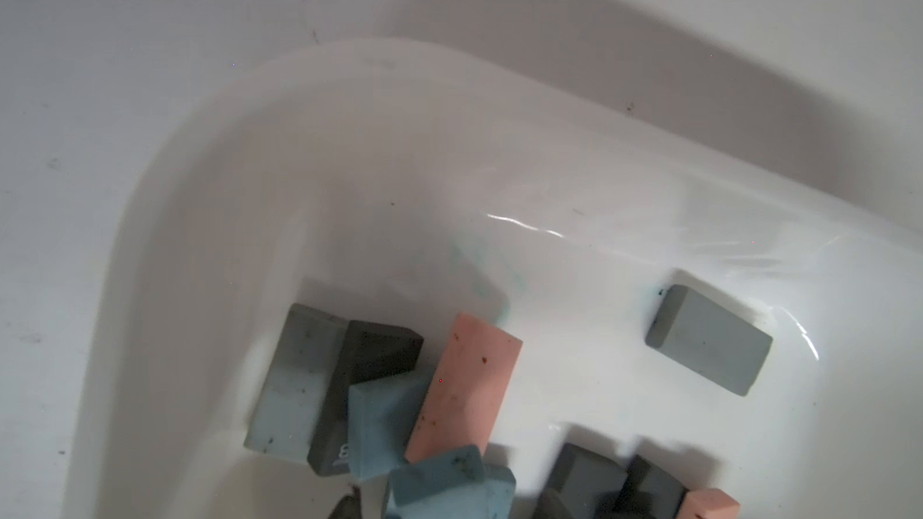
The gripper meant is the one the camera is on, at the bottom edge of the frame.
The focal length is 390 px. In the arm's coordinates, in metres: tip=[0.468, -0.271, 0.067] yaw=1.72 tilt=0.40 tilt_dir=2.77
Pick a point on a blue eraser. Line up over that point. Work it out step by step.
Blue eraser: pixel (383, 402)
Going straight down, the gripper lands at: (436, 481)
Gap right in the image ≈ -0.014 m
Gap up in the image ≈ 0.017 m
Image right, in the arm's axes = (cos(yaw), sin(yaw)) = (cos(1.72), sin(1.72)) = (-0.149, 0.989)
Image up, in the arm's axes = (-sin(yaw), cos(yaw)) = (-0.989, -0.149)
Move = gap right × image right + gap up × image up = -0.014 × (-0.149, 0.989) + 0.017 × (-0.989, -0.149) = (-0.015, -0.016) m
Goal = tip + move = (0.468, -0.271) + (-0.015, -0.016) = (0.453, -0.287) m
Distance to move = √((-0.015)² + (-0.016)²) = 0.022 m
Lined up before moving (within 0.02 m)? 0.022 ≥ 0.02, so no
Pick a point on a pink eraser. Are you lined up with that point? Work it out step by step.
Pink eraser: pixel (472, 375)
Going straight down, the gripper lands at: (436, 481)
Gap right in the image ≈ 0.014 m
Gap up in the image ≈ 0.023 m
Image right, in the arm's axes = (cos(yaw), sin(yaw)) = (cos(1.72), sin(1.72)) = (-0.149, 0.989)
Image up, in the arm's axes = (-sin(yaw), cos(yaw)) = (-0.989, -0.149)
Move = gap right × image right + gap up × image up = 0.014 × (-0.149, 0.989) + 0.023 × (-0.989, -0.149) = (-0.025, 0.010) m
Goal = tip + move = (0.468, -0.271) + (-0.025, 0.010) = (0.443, -0.261) m
Distance to move = √((-0.025)² + 0.010²) = 0.027 m
Lined up (within 0.02 m)? 0.027 ≥ 0.02, so no
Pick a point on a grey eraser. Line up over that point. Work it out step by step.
Grey eraser: pixel (697, 331)
Going straight down, the gripper lands at: (436, 481)
Gap right in the image ≈ 0.102 m
Gap up in the image ≈ 0.029 m
Image right, in the arm's axes = (cos(yaw), sin(yaw)) = (cos(1.72), sin(1.72)) = (-0.149, 0.989)
Image up, in the arm's axes = (-sin(yaw), cos(yaw)) = (-0.989, -0.149)
Move = gap right × image right + gap up × image up = 0.102 × (-0.149, 0.989) + 0.029 × (-0.989, -0.149) = (-0.044, 0.097) m
Goal = tip + move = (0.468, -0.271) + (-0.044, 0.097) = (0.424, -0.174) m
Distance to move = √((-0.044)² + 0.097²) = 0.107 m
Lined up before moving (within 0.02 m)? 0.107 ≥ 0.02, so no
